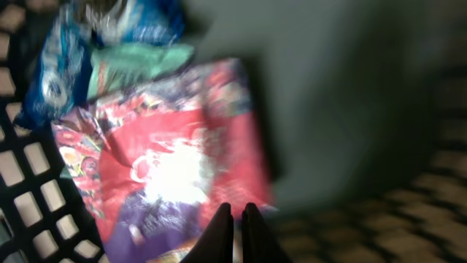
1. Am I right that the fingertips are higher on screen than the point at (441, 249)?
yes
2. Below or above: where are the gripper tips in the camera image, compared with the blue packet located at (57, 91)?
below
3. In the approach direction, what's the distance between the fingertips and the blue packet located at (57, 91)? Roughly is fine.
about 11 cm
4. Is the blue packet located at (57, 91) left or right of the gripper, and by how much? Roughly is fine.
left 14 cm
